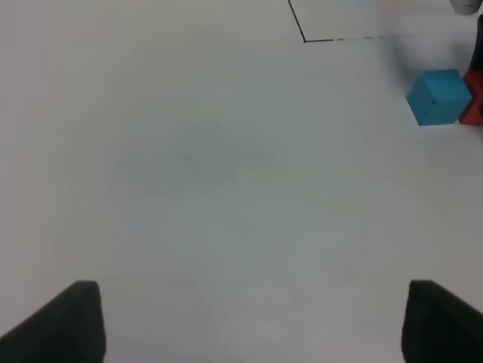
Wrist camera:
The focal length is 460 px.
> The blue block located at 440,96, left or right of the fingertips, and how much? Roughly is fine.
168 millimeters right
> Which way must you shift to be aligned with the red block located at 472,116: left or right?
Right
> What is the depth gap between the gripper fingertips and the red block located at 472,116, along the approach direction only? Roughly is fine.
311 millimeters
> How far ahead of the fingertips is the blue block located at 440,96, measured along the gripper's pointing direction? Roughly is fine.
297 millimeters
